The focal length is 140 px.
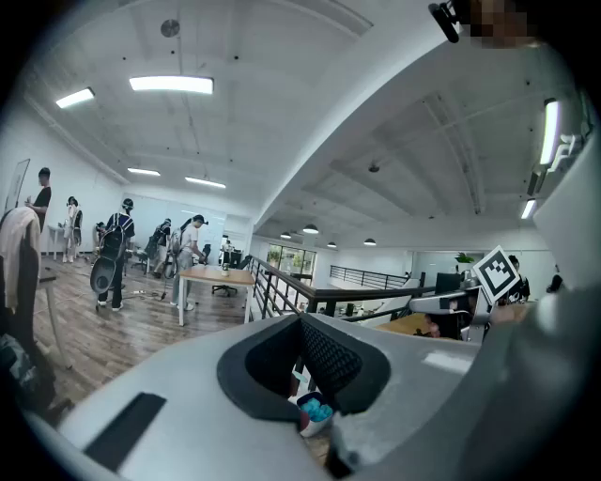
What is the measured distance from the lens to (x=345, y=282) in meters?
7.43

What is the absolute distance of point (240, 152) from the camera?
3333mm

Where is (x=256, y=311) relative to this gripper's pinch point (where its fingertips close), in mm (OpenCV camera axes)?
(-791, 1221, 2266)

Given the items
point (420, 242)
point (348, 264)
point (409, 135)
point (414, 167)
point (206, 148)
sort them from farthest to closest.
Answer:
point (348, 264)
point (420, 242)
point (206, 148)
point (414, 167)
point (409, 135)

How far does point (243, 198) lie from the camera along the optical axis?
5.08 meters

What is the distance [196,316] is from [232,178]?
180.56 inches

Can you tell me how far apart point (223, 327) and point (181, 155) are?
16.534 feet

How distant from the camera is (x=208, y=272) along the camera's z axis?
186.1 cm

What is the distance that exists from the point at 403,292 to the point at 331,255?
689.6 centimetres

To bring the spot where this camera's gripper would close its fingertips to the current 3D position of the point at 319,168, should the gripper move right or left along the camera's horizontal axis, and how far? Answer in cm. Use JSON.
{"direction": "right", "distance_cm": 20.2}

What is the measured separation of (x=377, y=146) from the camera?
2455 millimetres

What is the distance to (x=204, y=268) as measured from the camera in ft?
6.87

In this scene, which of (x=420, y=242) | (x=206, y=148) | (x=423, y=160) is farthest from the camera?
(x=420, y=242)

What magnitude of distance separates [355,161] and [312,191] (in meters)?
1.95

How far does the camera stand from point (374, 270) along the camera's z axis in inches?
262.28

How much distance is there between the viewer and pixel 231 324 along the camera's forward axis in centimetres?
188.8

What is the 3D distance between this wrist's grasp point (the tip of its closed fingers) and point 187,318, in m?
2.58

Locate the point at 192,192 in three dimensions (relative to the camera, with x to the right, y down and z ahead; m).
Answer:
(-3.906, -1.798, 4.272)

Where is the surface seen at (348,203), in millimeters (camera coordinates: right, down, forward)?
(1959, -1532, 5407)

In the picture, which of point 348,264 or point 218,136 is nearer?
point 218,136

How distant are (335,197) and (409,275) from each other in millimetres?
5010

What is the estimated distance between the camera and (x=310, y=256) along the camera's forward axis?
7.84m

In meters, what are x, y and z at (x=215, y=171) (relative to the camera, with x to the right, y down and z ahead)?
(-2.926, -2.441, 4.214)

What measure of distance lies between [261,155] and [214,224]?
288.4 centimetres

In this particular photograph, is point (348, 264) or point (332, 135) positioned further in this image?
point (348, 264)

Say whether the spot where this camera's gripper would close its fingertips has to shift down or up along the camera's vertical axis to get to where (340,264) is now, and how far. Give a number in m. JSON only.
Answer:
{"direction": "down", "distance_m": 1.291}

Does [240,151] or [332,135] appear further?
[240,151]
